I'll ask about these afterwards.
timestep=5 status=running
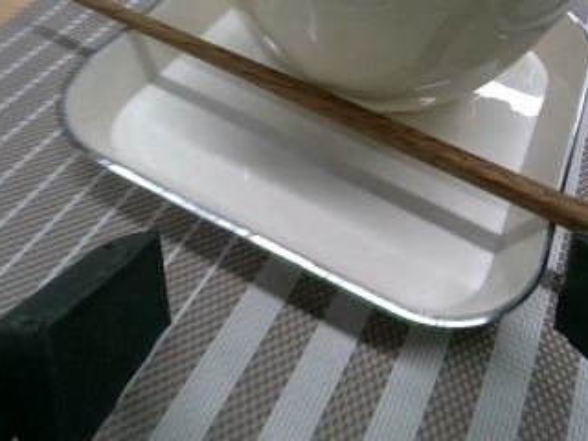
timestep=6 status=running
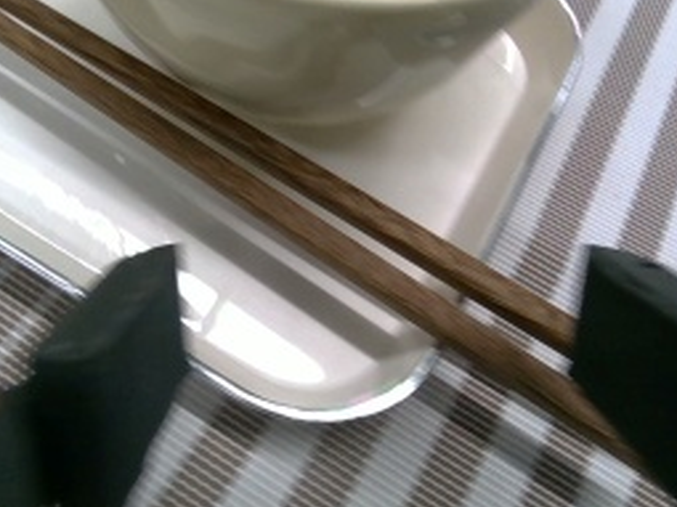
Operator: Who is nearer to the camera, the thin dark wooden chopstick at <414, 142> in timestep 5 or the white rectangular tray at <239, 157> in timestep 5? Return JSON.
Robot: {"answer": "thin dark wooden chopstick"}
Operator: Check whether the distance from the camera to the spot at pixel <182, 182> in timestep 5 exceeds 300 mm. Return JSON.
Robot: {"answer": false}
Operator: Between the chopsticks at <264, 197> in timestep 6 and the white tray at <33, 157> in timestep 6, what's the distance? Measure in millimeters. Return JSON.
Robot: {"answer_mm": 63}
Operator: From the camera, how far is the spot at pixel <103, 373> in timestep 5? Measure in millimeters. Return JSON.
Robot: {"answer_mm": 69}
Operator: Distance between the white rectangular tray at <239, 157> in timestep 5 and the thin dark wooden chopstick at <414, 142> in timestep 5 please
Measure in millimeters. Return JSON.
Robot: {"answer_mm": 58}
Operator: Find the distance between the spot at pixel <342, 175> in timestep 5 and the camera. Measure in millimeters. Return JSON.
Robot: {"answer_mm": 132}
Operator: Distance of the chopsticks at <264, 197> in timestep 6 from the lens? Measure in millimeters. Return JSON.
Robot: {"answer_mm": 123}
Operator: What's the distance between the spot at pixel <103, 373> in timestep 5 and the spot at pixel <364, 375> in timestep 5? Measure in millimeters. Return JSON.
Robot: {"answer_mm": 62}
